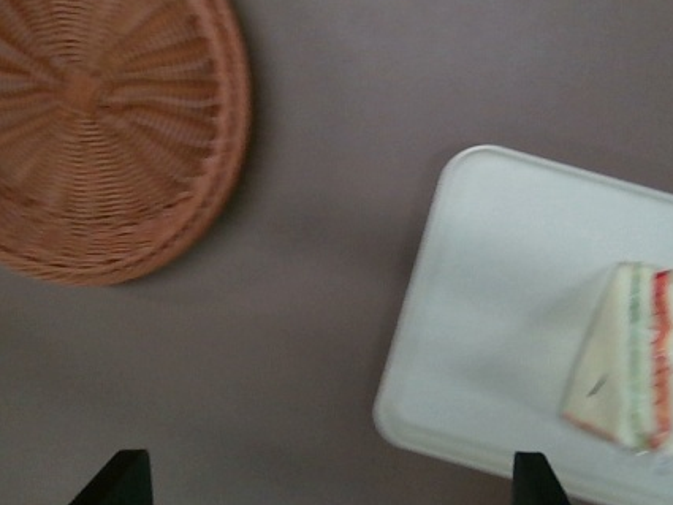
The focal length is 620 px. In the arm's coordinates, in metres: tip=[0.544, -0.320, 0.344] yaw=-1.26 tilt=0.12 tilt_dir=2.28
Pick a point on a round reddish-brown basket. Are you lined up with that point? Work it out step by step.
Round reddish-brown basket: at (64, 64)
Going straight down, the gripper lands at: (411, 237)
Error right in the picture ≈ -0.274 m
Error up in the picture ≈ 0.138 m
Picture right, in the arm's axes = (cos(yaw), sin(yaw)) = (cos(-1.26), sin(-1.26)) = (0.306, -0.952)
Picture up, in the arm's axes = (-sin(yaw), cos(yaw)) = (0.952, 0.306)
Move = error right × picture right + error up × picture up = -0.274 × (0.306, -0.952) + 0.138 × (0.952, 0.306) = (0.048, 0.303) m
New position = tip + move = (0.544, -0.320) + (0.048, 0.303) = (0.592, -0.017) m
Length of the move = √(0.048² + 0.303²) = 0.307 m
Lined up (within 0.02 m)? 0.307 ≥ 0.02, so no
